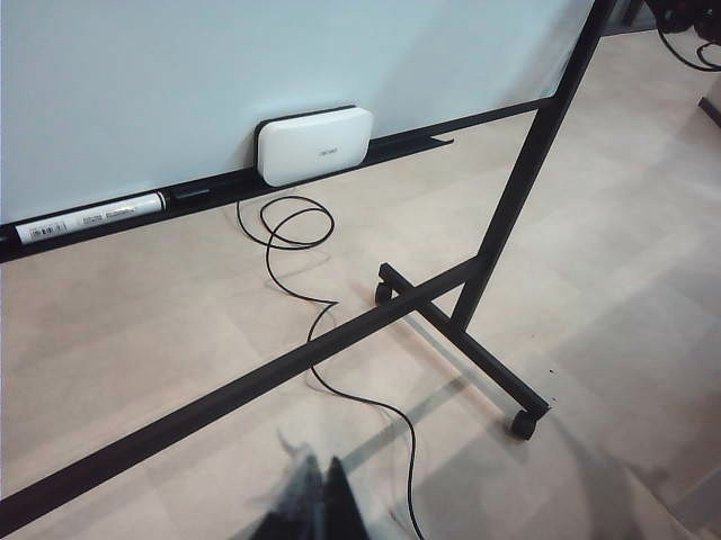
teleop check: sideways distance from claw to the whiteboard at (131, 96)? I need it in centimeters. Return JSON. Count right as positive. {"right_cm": -17.1}
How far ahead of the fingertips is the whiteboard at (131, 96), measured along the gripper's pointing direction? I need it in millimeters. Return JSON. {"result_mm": 329}
